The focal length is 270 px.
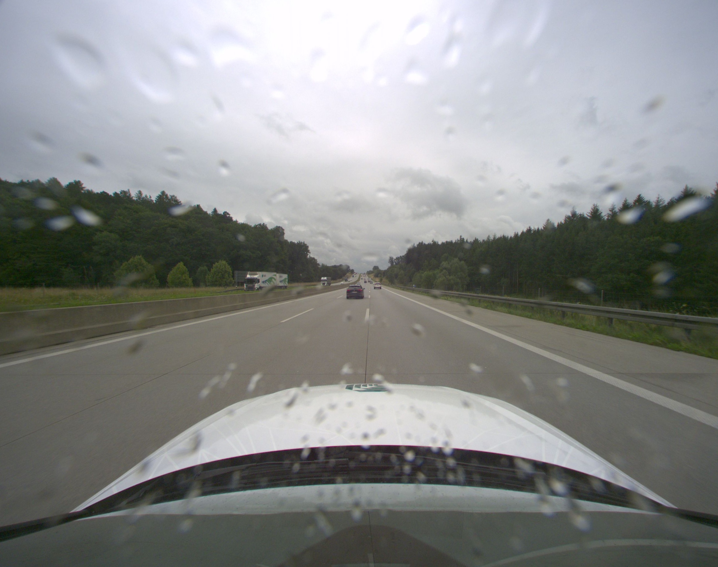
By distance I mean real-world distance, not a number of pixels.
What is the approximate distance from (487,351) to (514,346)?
0.91 m

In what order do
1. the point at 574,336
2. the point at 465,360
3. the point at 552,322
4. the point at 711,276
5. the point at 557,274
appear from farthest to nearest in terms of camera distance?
the point at 557,274
the point at 711,276
the point at 552,322
the point at 574,336
the point at 465,360

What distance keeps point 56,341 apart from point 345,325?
8.11m

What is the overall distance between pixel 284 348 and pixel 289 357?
0.83 metres

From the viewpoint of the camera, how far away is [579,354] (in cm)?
561

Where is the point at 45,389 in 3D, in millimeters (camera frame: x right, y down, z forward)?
(-4823, 1613, 4060)

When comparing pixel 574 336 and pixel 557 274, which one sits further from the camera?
pixel 557 274

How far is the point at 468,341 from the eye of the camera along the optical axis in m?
6.92

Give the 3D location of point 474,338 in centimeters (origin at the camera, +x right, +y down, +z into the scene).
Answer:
(305, 153, 739)

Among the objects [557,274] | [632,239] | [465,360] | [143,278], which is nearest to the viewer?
[465,360]

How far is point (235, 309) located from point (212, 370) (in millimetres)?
13406

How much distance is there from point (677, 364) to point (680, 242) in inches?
3273

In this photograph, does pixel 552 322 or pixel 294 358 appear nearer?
pixel 294 358

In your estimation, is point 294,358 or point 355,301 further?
point 355,301

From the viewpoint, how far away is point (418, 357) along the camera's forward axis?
5551mm

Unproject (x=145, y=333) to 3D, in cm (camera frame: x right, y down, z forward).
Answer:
(-708, 166, 869)

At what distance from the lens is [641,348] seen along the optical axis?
602 centimetres

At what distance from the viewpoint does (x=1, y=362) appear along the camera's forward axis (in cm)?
556

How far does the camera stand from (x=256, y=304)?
2020 cm

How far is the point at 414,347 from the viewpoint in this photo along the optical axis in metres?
6.35

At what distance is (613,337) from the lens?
23.6ft

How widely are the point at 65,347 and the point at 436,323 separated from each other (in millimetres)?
10806

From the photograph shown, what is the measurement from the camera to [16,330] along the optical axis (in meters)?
6.58
